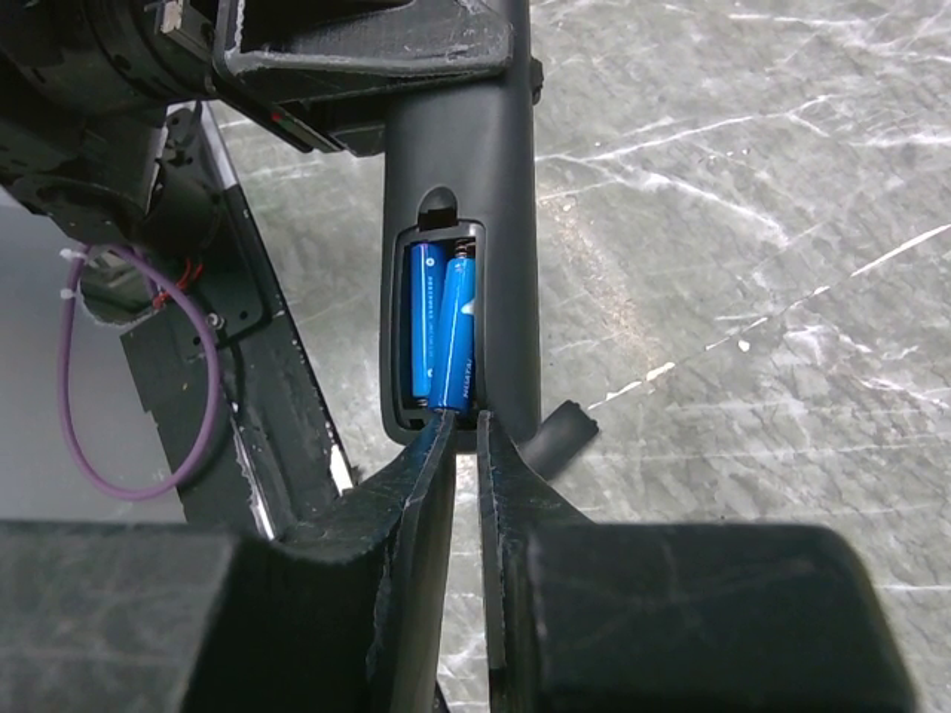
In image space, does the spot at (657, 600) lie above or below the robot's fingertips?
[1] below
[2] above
[1] below
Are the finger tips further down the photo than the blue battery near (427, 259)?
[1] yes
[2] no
[1] yes
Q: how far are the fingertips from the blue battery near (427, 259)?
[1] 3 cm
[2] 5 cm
[2] 5 cm
